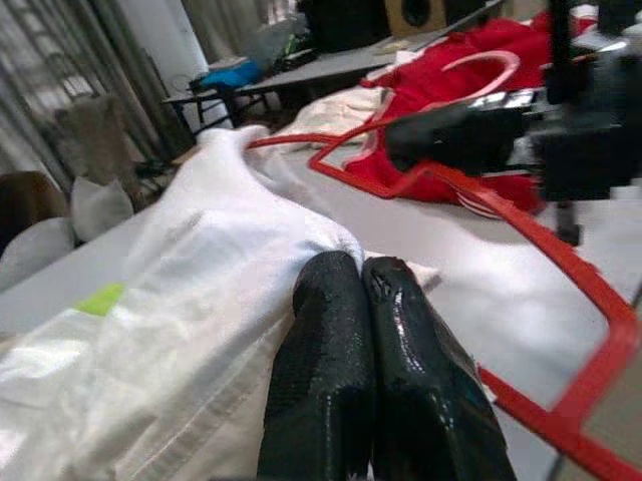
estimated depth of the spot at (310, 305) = 7.2cm
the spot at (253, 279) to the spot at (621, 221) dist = 34.4cm
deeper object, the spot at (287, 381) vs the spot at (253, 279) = the spot at (253, 279)
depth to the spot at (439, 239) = 38.4cm
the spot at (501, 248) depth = 35.0cm
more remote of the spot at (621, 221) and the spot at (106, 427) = the spot at (621, 221)
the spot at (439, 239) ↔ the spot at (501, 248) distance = 5.6cm
